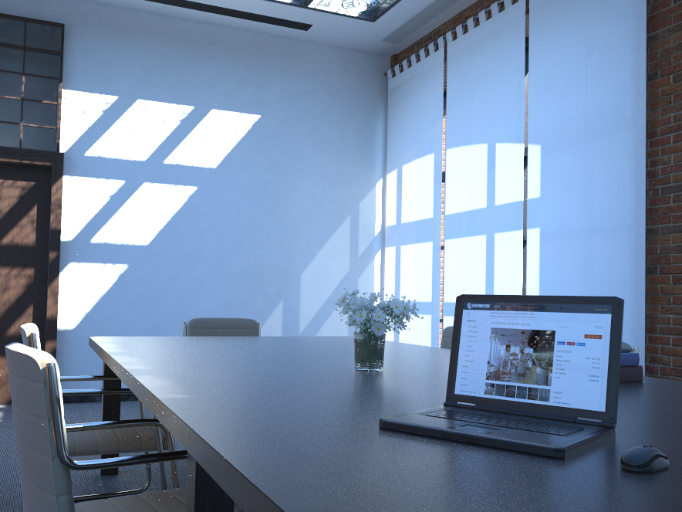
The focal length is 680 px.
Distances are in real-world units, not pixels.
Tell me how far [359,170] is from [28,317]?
388 centimetres

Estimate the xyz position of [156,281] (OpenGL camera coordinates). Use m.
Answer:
(-1.90, -0.26, -7.03)

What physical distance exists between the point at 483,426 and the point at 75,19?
6788 mm

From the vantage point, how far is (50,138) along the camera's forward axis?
262 inches

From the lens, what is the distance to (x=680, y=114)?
447 cm

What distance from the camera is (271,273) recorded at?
7.54 meters

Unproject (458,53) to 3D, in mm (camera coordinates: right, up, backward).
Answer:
(1157, 1986, -6777)

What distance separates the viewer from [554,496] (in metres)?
0.93

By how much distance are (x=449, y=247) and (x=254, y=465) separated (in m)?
5.83

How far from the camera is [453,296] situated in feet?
21.8

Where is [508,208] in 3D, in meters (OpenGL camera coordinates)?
(1.45, 0.41, -5.93)

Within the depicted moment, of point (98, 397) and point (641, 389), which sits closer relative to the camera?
point (641, 389)

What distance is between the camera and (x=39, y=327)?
21.7 feet

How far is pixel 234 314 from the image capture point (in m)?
7.35

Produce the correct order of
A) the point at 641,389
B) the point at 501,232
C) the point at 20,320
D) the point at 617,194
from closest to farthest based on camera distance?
the point at 641,389 → the point at 617,194 → the point at 501,232 → the point at 20,320

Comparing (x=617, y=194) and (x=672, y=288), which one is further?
(x=617, y=194)

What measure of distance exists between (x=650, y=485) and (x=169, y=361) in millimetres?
2046

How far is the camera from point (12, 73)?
21.5ft

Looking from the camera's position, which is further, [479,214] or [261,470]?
[479,214]

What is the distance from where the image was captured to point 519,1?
5937mm

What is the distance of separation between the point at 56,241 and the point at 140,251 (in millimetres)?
799

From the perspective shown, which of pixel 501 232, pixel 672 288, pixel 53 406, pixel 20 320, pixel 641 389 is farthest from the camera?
pixel 20 320

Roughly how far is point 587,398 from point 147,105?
21.3 feet
